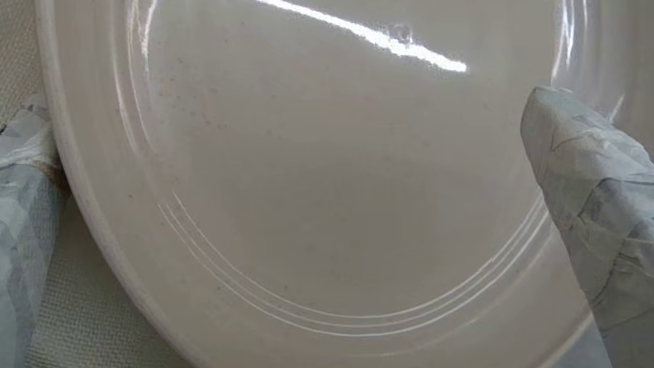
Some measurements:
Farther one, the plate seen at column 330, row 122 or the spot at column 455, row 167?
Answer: The spot at column 455, row 167, by depth.
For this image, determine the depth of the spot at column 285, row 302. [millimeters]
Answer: The depth is 138 mm.
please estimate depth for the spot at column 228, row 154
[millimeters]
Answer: I'd say 128 mm.
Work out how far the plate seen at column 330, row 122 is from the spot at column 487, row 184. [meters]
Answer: Around 0.058 m.
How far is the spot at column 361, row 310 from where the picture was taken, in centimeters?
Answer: That's 15.1 cm.
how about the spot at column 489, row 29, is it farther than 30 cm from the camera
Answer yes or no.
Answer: no
